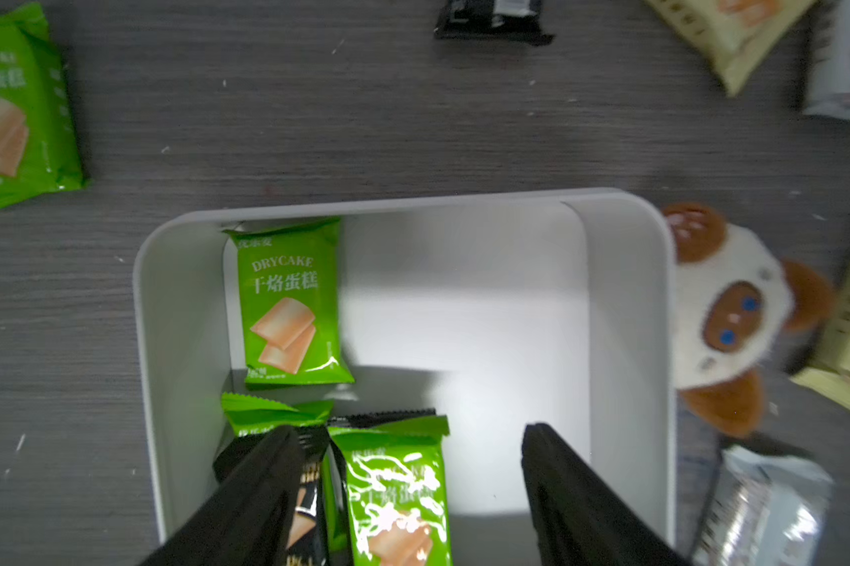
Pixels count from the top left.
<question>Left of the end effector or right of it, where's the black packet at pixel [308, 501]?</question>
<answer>The answer is left.</answer>
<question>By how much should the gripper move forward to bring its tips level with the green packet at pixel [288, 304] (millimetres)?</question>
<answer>59 millimetres.</answer>
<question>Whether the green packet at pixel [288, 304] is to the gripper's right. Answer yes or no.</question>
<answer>No</answer>
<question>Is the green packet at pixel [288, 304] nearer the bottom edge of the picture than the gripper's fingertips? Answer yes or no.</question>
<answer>No.</answer>
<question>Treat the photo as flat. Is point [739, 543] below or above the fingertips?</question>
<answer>Point [739, 543] appears below the fingertips in the photo.</answer>
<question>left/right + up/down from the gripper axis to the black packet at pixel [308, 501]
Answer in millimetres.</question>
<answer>The gripper should go 37 millimetres to the left and 54 millimetres down.</answer>
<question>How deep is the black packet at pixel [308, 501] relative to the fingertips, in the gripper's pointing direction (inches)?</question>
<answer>0.7 inches or so.</answer>
